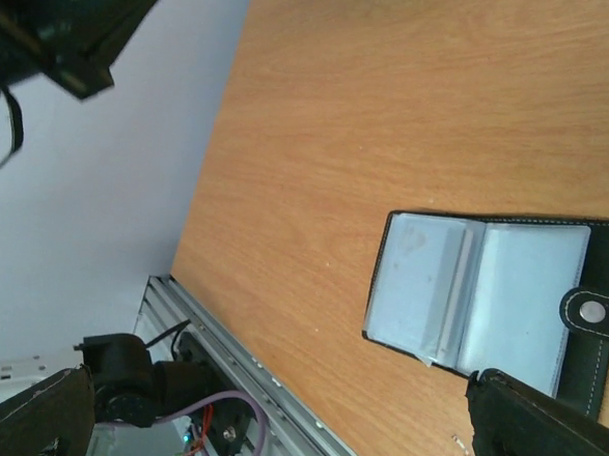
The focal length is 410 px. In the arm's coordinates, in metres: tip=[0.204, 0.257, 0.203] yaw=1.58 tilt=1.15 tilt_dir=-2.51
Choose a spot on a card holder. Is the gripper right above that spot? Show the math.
Card holder: at (576, 367)
Where the gripper would land: (580, 401)
Gap right in the image ≈ 0.003 m
Gap up in the image ≈ 0.015 m
Image right, in the arm's axes = (cos(yaw), sin(yaw)) = (cos(1.58), sin(1.58)) = (-0.009, 1.000)
Image up, in the arm's axes = (-sin(yaw), cos(yaw)) = (-1.000, -0.009)
Move = gap right * image right + gap up * image up = 0.003 * (-0.009, 1.000) + 0.015 * (-1.000, -0.009) = (-0.015, 0.003) m
Goal = tip + move = (0.204, 0.257) + (-0.015, 0.003) = (0.189, 0.260) m
Length of the move = sqrt((-0.015)^2 + 0.003^2) = 0.015 m
Lined up (within 0.02 m)? 0.015 < 0.02, so yes
